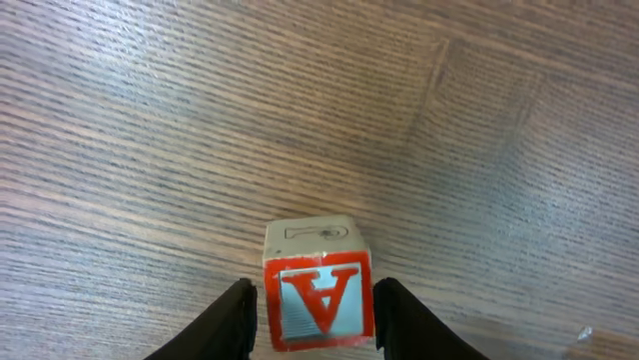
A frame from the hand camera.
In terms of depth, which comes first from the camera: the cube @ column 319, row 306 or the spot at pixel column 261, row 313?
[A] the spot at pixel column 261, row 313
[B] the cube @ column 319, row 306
B
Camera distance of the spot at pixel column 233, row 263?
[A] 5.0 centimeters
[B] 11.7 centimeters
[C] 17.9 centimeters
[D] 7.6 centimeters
B
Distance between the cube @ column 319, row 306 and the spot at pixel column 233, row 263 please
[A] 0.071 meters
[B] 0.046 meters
B
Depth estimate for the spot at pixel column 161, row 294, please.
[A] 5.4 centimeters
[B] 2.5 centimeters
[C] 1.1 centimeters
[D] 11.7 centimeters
D
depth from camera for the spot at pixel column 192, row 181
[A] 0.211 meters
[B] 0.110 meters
B
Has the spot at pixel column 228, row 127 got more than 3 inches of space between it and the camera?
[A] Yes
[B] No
A
